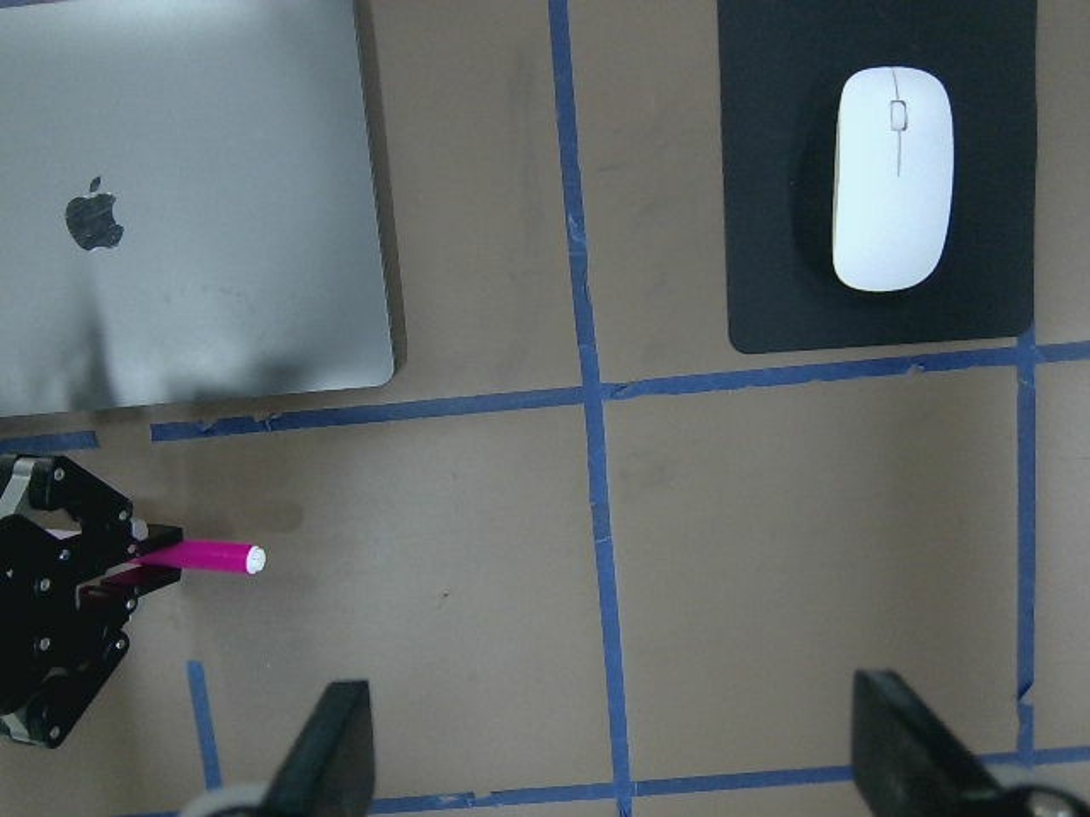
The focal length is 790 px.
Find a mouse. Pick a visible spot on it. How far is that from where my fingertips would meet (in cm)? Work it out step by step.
Where the fingertips would meet: pixel (606, 693), depth ≈ 16.0 cm
Mouse: pixel (894, 123), depth ≈ 39.3 cm
Ahead = object depth − fingertip depth = 39.3 − 16.0 = 23.3 cm
Right of the fingertips ≈ 16.0 cm
Down from the fingertips ≈ -20.0 cm
Straight-line distance = √(ahead² + right² + down²) = √(23.3² + 16.0² + (-20.0)²) = 34.6 cm
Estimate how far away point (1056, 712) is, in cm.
46.2
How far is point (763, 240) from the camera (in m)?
0.42
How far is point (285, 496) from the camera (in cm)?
45.2
